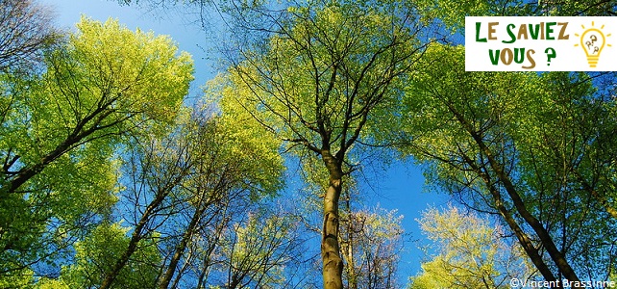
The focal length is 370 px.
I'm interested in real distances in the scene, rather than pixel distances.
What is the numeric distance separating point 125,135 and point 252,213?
510cm

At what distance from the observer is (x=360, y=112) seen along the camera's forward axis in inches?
227

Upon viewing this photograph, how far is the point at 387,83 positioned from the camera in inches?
229

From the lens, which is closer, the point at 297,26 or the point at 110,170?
the point at 297,26

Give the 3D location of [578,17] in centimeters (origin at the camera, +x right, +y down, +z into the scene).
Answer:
(442, -207, 607)

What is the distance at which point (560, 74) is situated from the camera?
8898 mm

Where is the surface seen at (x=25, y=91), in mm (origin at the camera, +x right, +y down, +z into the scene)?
(-7673, -1446, 10047)

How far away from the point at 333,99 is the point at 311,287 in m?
5.34

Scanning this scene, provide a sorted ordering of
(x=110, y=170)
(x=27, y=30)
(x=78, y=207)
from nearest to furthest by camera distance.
(x=27, y=30) → (x=78, y=207) → (x=110, y=170)

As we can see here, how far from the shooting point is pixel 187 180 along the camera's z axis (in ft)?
30.7

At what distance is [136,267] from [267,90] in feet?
17.1

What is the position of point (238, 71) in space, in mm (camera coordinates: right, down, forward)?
(-1160, -1208, 6168)

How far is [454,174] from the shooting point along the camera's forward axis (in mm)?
10922

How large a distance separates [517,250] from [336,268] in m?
12.1

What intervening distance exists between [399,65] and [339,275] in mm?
4383

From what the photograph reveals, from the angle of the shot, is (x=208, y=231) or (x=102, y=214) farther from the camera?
(x=102, y=214)

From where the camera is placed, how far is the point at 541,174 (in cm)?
977

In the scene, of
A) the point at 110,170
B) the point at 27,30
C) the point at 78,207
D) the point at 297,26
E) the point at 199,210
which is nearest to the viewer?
the point at 297,26

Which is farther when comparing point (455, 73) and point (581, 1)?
point (455, 73)

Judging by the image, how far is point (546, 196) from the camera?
10383 millimetres

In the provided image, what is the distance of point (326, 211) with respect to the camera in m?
5.00

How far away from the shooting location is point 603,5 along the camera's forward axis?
6.04 meters

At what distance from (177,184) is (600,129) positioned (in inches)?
354
